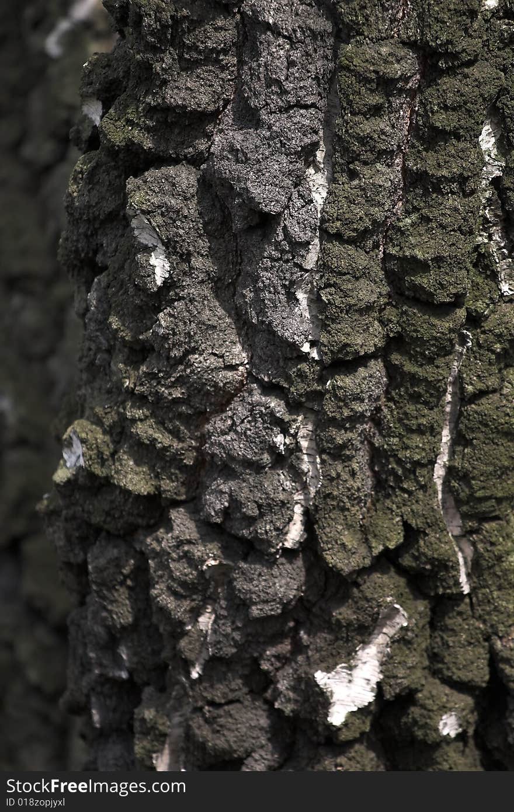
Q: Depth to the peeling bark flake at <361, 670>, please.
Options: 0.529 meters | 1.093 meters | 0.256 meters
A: 0.529 meters
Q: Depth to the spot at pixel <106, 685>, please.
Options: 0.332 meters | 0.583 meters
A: 0.583 meters
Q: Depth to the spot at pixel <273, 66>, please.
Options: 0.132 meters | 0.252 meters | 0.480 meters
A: 0.480 meters
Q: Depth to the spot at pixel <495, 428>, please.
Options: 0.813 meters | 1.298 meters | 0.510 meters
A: 0.510 meters
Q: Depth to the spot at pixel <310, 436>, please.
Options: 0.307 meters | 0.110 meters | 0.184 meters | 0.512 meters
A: 0.512 meters
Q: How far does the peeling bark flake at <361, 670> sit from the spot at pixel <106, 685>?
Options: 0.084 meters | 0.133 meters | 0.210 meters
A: 0.133 meters
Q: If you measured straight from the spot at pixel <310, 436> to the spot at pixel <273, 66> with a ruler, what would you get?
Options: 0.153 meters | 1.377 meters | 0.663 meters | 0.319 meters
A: 0.153 meters
